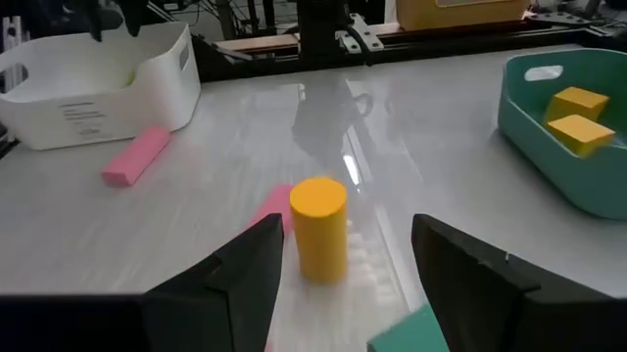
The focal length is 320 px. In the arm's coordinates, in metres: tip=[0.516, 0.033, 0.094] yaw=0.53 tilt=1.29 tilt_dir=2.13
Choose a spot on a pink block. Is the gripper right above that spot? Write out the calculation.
Pink block: pixel (129, 164)
Going straight down, the gripper lands: below the picture
Gap right in the picture ≈ -0.184 m
Gap up in the picture ≈ 0.158 m
Picture right, in the arm's axes = (cos(yaw), sin(yaw)) = (cos(0.53), sin(0.53)) = (0.863, 0.506)
Picture up, in the arm's axes = (-sin(yaw), cos(yaw)) = (-0.506, 0.863)
Move = gap right · picture right + gap up · picture up = -0.184 · (0.863, 0.506) + 0.158 · (-0.506, 0.863) = (-0.239, 0.043) m
New position = tip + move = (0.516, 0.033) + (-0.239, 0.043) = (0.277, 0.076) m
Distance to move = √((-0.239)² + 0.043²) = 0.243 m
Lined up (within 0.02 m)? 0.243 ≥ 0.02, so no
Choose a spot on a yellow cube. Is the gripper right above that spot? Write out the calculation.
Yellow cube: pixel (573, 102)
Going straight down, the gripper lands: below the picture
Gap right in the picture ≈ 0.205 m
Gap up in the picture ≈ 0.176 m
Picture right, in the arm's axes = (cos(yaw), sin(yaw)) = (cos(0.53), sin(0.53)) = (0.863, 0.506)
Picture up, in the arm's axes = (-sin(yaw), cos(yaw)) = (-0.506, 0.863)
Move = gap right · picture right + gap up · picture up = 0.205 · (0.863, 0.506) + 0.176 · (-0.506, 0.863) = (0.088, 0.256) m
New position = tip + move = (0.516, 0.033) + (0.088, 0.256) = (0.604, 0.289) m
Distance to move = √(0.088² + 0.256²) = 0.271 m
Lined up (within 0.02 m)? 0.271 ≥ 0.02, so no
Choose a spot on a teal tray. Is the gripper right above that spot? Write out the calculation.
Teal tray: pixel (589, 179)
Going straight down, the gripper lands: below the picture
Gap right in the picture ≈ 0.162 m
Gap up in the picture ≈ 0.085 m
Picture right, in the arm's axes = (cos(yaw), sin(yaw)) = (cos(0.53), sin(0.53)) = (0.863, 0.506)
Picture up, in the arm's axes = (-sin(yaw), cos(yaw)) = (-0.506, 0.863)
Move = gap right · picture right + gap up · picture up = 0.162 · (0.863, 0.506) + 0.085 · (-0.506, 0.863) = (0.097, 0.155) m
New position = tip + move = (0.516, 0.033) + (0.097, 0.155) = (0.613, 0.188) m
Distance to move = √(0.097² + 0.155²) = 0.183 m
Lined up (within 0.02 m)? 0.183 ≥ 0.02, so no
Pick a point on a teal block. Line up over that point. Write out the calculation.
Teal block: pixel (414, 336)
Going straight down, the gripper lands: below the picture
Gap right in the picture ≈ 0.032 m
Gap up in the picture ≈ -0.001 m
Picture right, in the arm's axes = (cos(yaw), sin(yaw)) = (cos(0.53), sin(0.53)) = (0.863, 0.506)
Picture up, in the arm's axes = (-sin(yaw), cos(yaw)) = (-0.506, 0.863)
Move = gap right · picture right + gap up · picture up = 0.032 · (0.863, 0.506) + (-0.001) · (-0.506, 0.863) = (0.028, 0.015) m
New position = tip + move = (0.516, 0.033) + (0.028, 0.015) = (0.544, 0.048) m
Distance to move = √(0.028² + 0.015²) = 0.032 m
Already lined up (within 0.02 m)? 0.032 ≥ 0.02, so no
